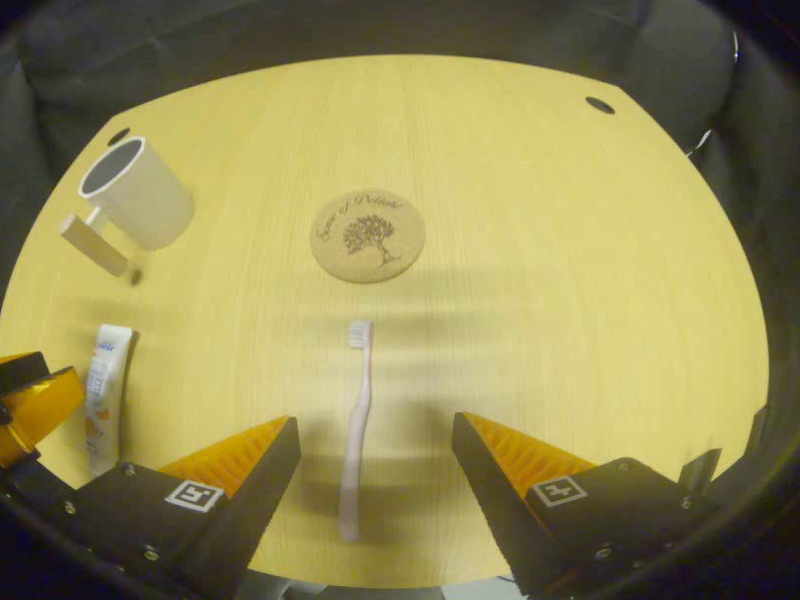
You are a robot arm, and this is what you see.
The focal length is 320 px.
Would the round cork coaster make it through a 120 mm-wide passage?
Yes.

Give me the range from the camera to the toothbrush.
228 mm.

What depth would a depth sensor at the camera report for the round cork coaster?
263 mm.

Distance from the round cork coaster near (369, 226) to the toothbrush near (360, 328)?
98 mm.

